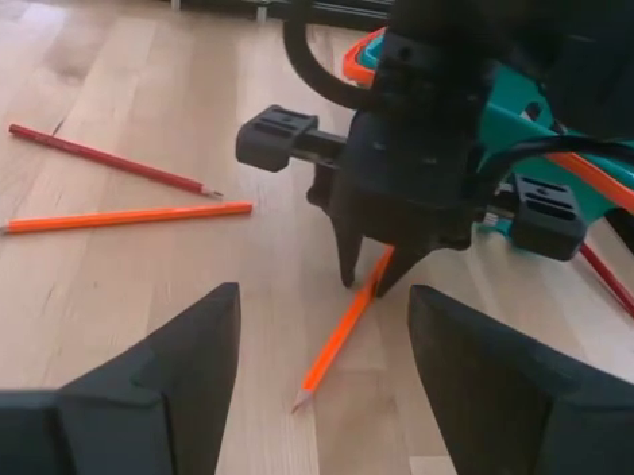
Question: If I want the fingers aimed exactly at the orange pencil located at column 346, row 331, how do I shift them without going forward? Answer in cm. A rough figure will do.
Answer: right 3, down 9

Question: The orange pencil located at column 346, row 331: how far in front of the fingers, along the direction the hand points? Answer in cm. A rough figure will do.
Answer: 14

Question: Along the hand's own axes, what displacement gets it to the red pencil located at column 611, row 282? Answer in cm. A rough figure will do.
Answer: right 24, down 9, forward 20

